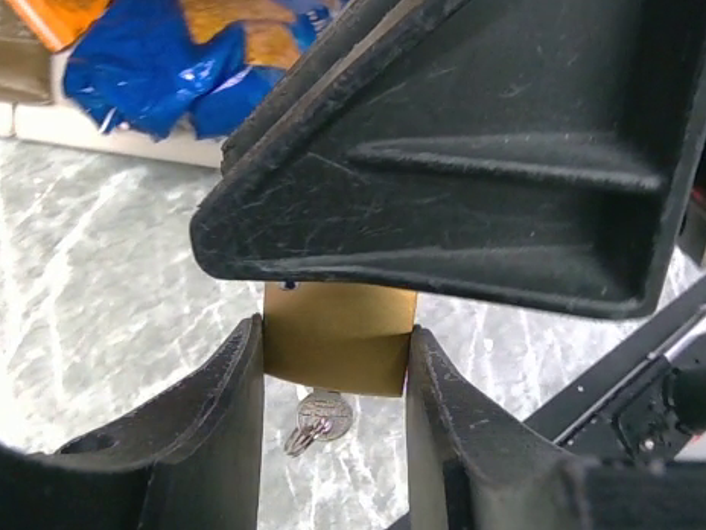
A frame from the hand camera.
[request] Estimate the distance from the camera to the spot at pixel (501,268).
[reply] The depth is 102 mm.
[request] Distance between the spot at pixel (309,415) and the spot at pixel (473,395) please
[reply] approx 70 mm
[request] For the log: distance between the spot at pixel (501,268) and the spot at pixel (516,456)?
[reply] Approximately 38 mm.
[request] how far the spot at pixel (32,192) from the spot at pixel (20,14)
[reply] That's roughly 108 mm.
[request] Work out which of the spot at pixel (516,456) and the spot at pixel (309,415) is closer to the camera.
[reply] Closer: the spot at pixel (516,456)
